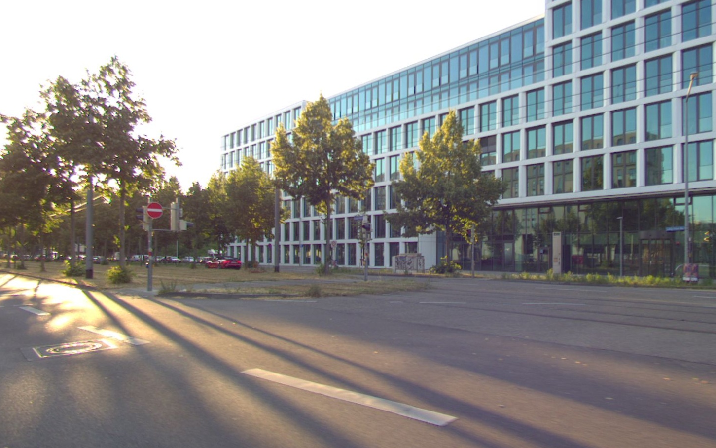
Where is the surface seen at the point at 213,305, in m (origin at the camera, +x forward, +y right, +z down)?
(14.00, -4.01, 2.23)

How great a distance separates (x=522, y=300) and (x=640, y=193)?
1173 inches

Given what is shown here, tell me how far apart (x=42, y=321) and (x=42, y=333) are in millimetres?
2081

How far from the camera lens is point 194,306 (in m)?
13.7

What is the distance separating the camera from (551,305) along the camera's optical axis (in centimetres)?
1215

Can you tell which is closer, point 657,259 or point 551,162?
point 657,259

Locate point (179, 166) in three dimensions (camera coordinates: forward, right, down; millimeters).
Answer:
(23283, -8086, -2567)

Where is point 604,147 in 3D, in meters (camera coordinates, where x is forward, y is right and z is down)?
(39.69, 20.45, -6.20)

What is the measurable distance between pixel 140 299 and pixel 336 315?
8.49 m

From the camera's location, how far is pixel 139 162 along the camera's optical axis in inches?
840

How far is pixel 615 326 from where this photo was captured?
850cm

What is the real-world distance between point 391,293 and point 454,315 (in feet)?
19.5

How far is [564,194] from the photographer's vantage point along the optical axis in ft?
139

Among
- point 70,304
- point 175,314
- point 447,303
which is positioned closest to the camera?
point 175,314

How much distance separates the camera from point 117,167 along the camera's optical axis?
66.6 feet

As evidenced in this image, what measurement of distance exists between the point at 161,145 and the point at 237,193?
13.2 meters

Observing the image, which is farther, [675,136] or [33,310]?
[675,136]

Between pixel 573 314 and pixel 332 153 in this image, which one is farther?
pixel 332 153

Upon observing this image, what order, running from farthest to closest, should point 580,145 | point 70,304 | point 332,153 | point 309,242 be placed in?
point 309,242 → point 580,145 → point 332,153 → point 70,304

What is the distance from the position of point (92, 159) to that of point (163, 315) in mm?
12421

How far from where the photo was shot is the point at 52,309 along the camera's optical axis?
14131mm

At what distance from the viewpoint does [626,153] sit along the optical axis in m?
38.5

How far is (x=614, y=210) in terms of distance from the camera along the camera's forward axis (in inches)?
2021
